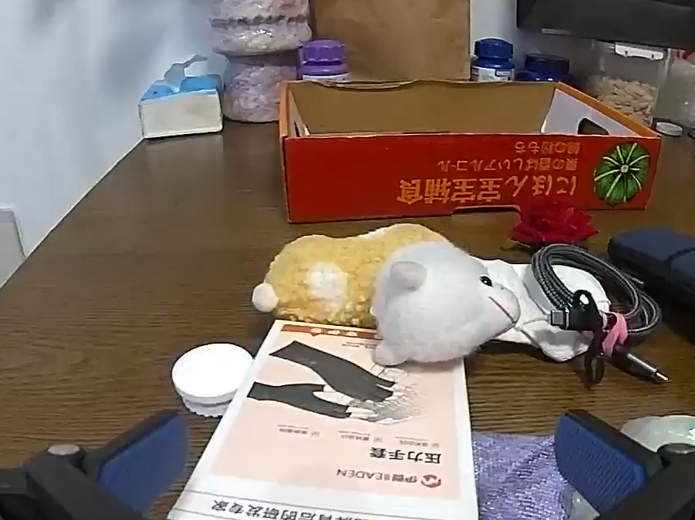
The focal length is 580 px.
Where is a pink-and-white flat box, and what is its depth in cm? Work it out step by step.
Pixel: (346, 437)
Opposite edges: (201, 456), (471, 440)
Span in pixels = √((471 − 201)² + (456 − 440)²) = 270 px
Physical span ≈ 9.9 cm
Depth = focal length × physical span ÷ span in pixels = 580 × 9.9 ÷ 270 = 21.3 cm
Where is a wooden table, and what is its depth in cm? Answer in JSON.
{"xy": [130, 252], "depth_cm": 41.6}
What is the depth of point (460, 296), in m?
0.240
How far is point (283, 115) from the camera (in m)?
0.471
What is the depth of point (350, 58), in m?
0.736
